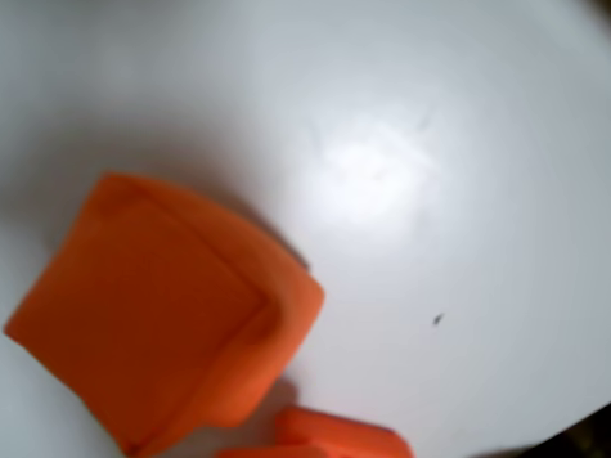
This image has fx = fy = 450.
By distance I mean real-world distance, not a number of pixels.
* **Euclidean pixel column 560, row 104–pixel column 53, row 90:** 0.160 meters
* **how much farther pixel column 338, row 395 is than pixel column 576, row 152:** 0.040 meters
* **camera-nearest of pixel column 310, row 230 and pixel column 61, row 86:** Pixel column 61, row 86
